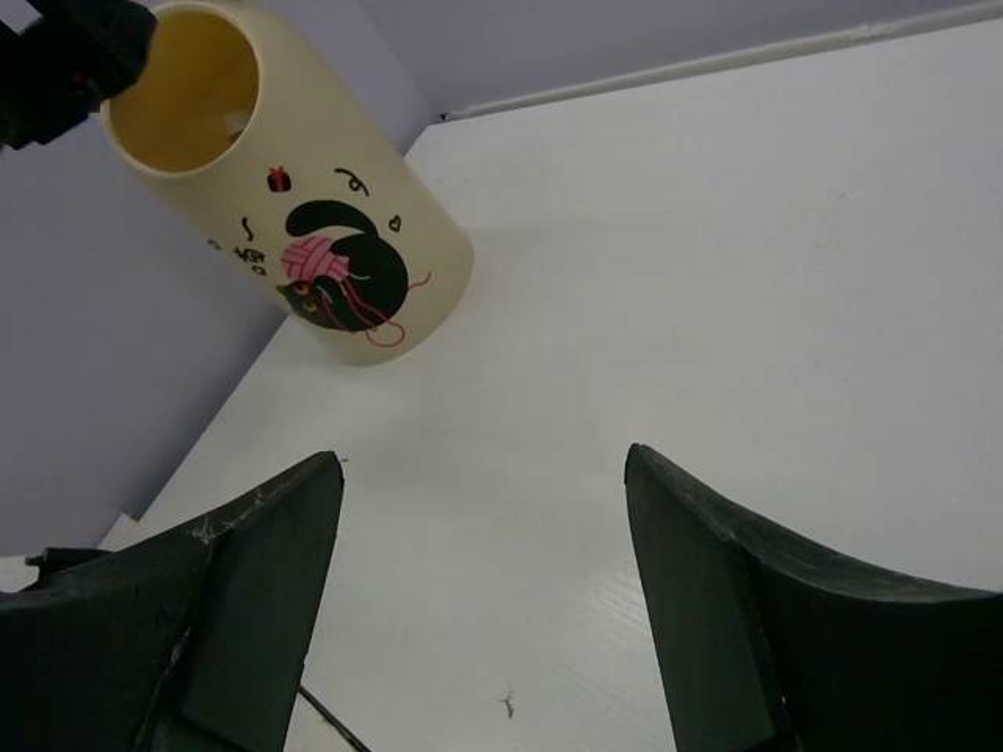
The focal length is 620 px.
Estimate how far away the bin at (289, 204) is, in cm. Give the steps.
True size: about 17.1 cm
Opposite edges: (223, 251), (356, 99)
Size in pixels = sqrt((356 - 223)^2 + (251 - 99)^2) = 202 px
Depth = focal length * true size / size in pixels = 620 * 17.1 / 202 = 52.5 cm
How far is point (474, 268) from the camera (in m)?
0.64
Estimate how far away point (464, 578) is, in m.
0.43
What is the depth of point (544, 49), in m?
0.78
